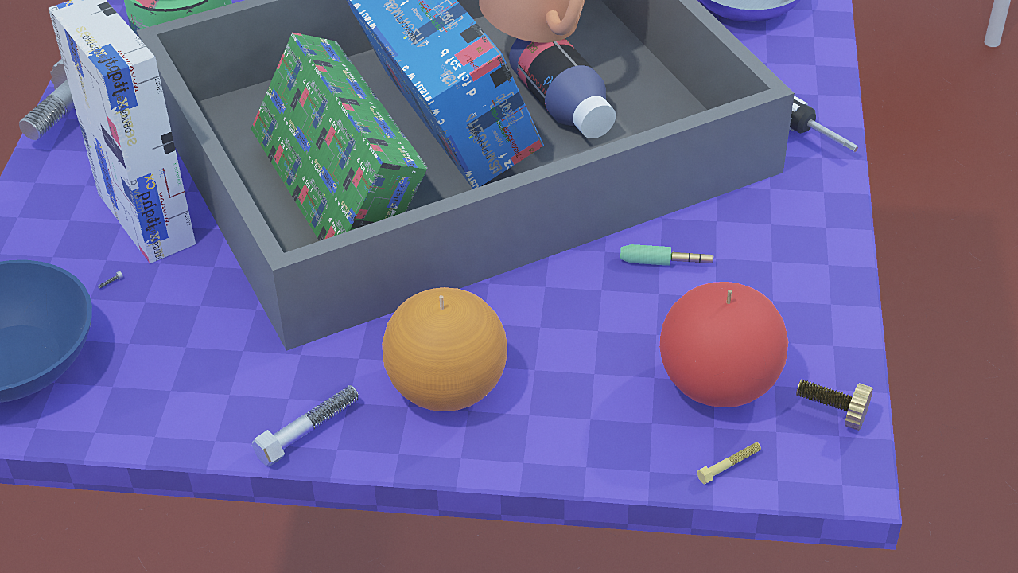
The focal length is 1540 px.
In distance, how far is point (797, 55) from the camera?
1271 millimetres

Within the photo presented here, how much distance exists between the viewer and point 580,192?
3.528 ft

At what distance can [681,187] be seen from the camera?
1122mm

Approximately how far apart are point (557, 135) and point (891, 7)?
1919 millimetres

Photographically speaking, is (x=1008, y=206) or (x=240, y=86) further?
(x=1008, y=206)

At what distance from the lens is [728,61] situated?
3.804 feet

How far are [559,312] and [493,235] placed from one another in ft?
0.230

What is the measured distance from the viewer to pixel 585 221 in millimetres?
1097

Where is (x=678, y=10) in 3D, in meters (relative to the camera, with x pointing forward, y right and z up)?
(1.206, 0.132, 0.216)

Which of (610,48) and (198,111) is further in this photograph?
(610,48)

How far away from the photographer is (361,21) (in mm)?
1185

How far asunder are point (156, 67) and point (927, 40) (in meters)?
2.131

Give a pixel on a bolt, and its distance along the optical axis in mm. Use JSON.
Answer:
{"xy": [727, 463], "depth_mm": 956}

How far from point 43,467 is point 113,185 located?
222 millimetres

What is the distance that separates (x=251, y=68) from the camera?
1238 mm

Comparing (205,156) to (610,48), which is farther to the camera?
(610,48)

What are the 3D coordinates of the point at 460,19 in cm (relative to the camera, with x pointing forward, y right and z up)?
(111.2, -3.5, 19.2)

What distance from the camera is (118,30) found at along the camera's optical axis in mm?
1022
